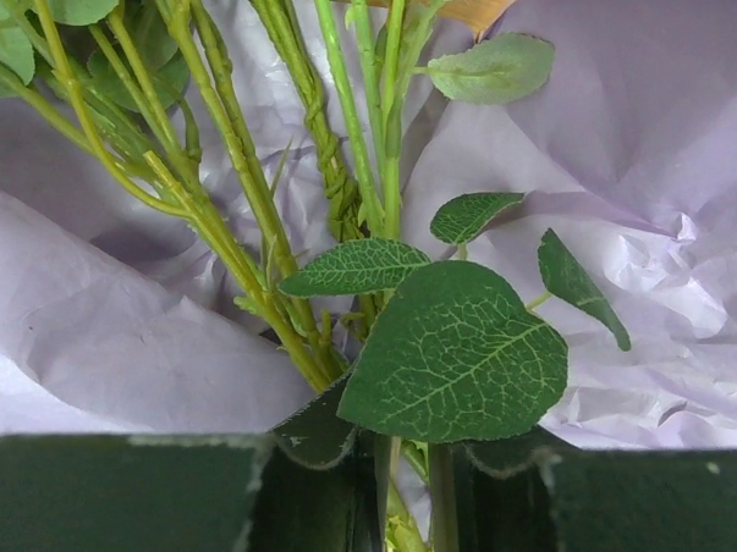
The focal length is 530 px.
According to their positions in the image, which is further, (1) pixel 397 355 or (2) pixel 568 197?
(2) pixel 568 197

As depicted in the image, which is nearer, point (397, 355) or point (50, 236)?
point (397, 355)

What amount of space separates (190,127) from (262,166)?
2.4cm

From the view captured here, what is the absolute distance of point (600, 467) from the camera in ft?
0.104

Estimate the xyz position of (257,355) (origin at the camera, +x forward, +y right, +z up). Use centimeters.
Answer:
(14.2, -2.9, -2.1)

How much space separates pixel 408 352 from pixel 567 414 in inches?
3.16

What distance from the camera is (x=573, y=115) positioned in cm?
11.3

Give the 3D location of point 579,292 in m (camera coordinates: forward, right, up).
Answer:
(0.121, 0.050, -0.004)

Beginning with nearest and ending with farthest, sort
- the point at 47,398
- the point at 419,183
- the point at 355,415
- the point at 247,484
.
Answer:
the point at 247,484
the point at 355,415
the point at 47,398
the point at 419,183

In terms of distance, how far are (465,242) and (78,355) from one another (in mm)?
90

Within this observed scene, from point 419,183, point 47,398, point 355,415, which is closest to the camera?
point 355,415

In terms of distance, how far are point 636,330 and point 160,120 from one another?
13.0 centimetres

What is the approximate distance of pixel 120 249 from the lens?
0.157m

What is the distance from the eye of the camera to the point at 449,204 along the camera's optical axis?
0.434 ft

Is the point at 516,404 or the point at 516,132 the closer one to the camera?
the point at 516,404

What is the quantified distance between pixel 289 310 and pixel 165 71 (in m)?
0.070

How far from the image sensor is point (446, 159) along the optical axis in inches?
5.24

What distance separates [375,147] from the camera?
132 millimetres

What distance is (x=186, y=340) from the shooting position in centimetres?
13.3

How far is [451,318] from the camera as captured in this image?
0.316 ft

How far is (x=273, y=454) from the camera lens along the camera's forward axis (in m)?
0.034

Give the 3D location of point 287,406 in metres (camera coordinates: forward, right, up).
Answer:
(0.143, -0.021, -0.035)
